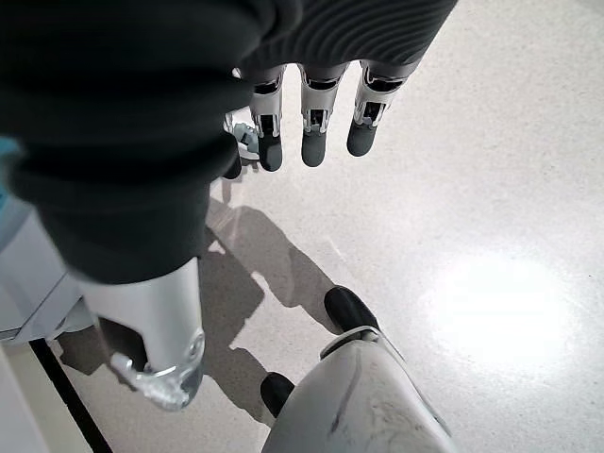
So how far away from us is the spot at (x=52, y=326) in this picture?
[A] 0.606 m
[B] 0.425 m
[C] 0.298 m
A
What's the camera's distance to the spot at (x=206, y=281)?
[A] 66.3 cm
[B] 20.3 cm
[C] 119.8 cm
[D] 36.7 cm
A
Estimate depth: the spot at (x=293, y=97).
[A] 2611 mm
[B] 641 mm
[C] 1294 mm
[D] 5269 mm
B
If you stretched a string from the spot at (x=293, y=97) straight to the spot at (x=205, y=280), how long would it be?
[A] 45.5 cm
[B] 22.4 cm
A
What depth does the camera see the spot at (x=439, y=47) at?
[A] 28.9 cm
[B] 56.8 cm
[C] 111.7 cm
B
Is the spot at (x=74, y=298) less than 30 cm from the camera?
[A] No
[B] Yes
A
